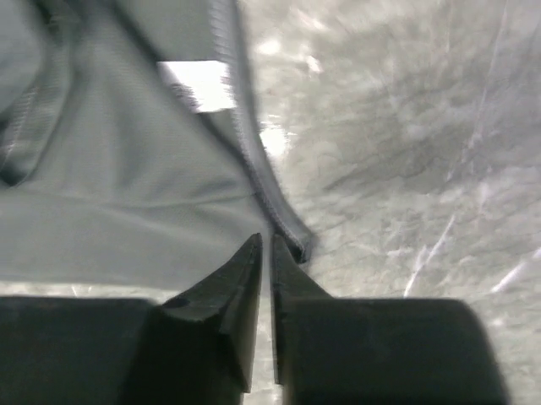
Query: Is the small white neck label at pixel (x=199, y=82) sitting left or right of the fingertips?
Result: Left
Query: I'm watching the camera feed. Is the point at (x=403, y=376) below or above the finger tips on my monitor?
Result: Below
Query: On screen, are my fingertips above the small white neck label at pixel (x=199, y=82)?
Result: No
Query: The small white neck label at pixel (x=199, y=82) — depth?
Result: 15.1 cm
